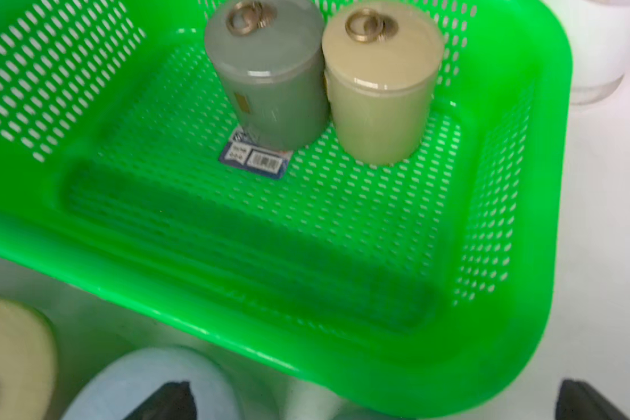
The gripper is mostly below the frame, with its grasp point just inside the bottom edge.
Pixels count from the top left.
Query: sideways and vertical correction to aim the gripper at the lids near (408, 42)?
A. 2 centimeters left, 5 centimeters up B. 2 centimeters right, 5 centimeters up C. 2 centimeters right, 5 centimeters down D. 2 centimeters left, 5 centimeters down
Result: B
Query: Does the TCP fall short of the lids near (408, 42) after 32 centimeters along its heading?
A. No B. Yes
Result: A
